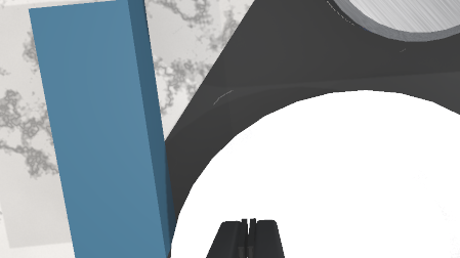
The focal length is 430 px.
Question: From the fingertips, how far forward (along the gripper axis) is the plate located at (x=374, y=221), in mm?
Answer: That'd be 75 millimeters.

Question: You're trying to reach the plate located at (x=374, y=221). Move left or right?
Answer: Looks like right.

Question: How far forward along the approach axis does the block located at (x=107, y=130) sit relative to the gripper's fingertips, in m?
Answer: Approximately 0.051 meters.

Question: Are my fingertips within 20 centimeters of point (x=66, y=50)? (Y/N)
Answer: Y

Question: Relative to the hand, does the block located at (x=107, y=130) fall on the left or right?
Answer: Going by the photo, left.

